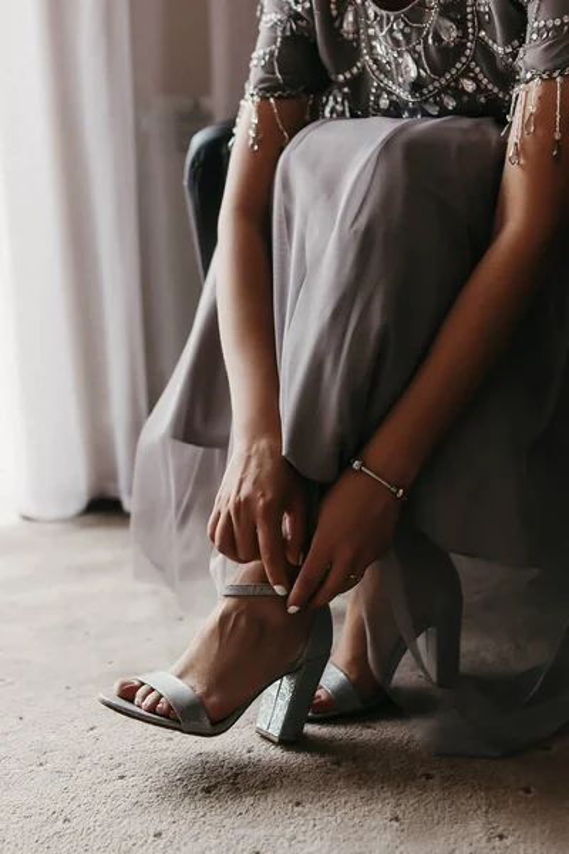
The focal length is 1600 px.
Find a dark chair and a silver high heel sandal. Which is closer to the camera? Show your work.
Dark chair: at (206, 185), depth ~ 182.7 cm
Silver high heel sandal: at (275, 698), depth ~ 148.2 cm
Compare the depths: 148.2 < 182.7
Closer to the camera: silver high heel sandal
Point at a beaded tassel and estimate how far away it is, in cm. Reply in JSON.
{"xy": [558, 121], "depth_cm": 140.7}
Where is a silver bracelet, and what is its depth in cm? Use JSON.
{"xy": [380, 480], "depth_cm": 138.2}
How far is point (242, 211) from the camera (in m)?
1.589
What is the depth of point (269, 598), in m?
1.436
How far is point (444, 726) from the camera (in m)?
1.452
